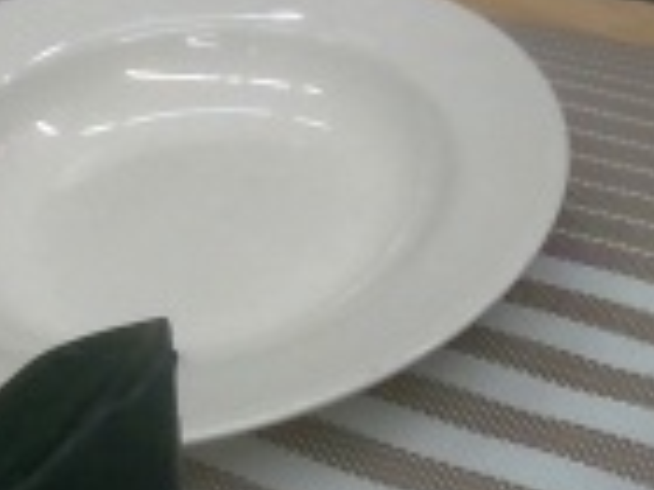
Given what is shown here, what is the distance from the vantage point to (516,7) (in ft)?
1.445

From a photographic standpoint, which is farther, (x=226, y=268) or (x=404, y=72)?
(x=404, y=72)

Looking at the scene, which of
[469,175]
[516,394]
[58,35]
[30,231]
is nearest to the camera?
[516,394]

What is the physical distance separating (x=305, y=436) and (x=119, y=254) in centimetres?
8.3

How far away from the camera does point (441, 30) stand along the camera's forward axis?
1.054 ft

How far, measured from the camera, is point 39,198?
0.315 meters

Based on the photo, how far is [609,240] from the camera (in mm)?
288

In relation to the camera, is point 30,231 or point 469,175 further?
point 30,231

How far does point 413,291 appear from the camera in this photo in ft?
0.789

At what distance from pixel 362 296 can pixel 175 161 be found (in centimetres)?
9.4

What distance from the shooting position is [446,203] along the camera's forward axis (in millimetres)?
271

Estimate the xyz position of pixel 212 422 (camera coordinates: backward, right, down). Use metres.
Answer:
(-0.206, -0.022, 0.036)

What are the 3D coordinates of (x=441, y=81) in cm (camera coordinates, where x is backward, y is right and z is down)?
(-30.7, 3.5, -4.9)

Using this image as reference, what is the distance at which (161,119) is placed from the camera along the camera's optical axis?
0.338 meters

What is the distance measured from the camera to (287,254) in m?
0.287

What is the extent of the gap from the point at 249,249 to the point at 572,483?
113 mm

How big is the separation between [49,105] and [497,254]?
0.165 m

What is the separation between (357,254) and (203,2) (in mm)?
120

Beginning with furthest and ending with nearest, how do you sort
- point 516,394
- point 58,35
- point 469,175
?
point 58,35, point 469,175, point 516,394

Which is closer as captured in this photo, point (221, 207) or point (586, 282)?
point (586, 282)

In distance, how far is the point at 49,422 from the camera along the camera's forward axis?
7.2 centimetres

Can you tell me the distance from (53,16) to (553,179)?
0.595 ft

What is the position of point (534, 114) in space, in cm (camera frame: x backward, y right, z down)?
(-28.0, 5.8, -3.6)
